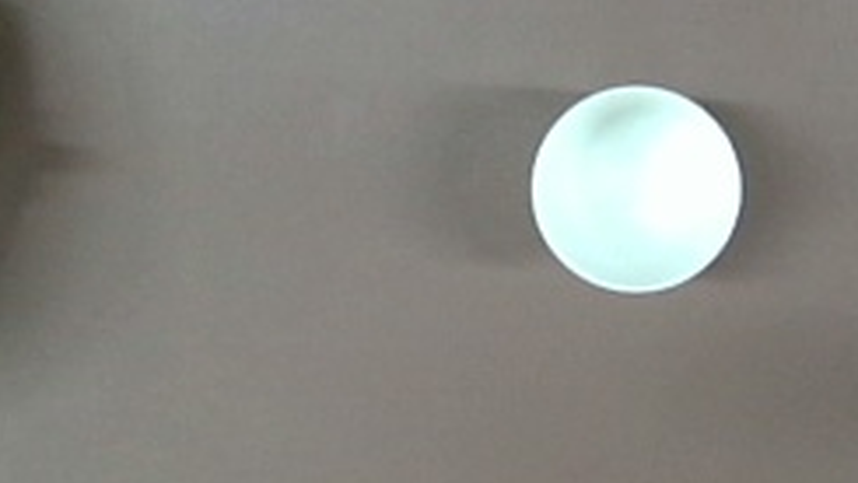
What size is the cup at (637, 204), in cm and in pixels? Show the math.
True size ≈ 8.0 cm
Endpoints: (637, 85), (637, 292)
Size in the image = 292 − 85 = 207 px
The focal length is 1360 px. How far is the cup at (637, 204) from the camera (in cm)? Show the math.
Depth = focal length × true size ÷ size in the image = 1360 × 8.0 ÷ 207 = 52.6 cm
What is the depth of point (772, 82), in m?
0.578
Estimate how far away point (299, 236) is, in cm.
59.4
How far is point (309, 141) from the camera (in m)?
0.588
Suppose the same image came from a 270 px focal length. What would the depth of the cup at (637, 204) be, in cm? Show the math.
Depth = focal length × true size ÷ size in the image = 270 × 8.0 ÷ 207 = 10.4 cm
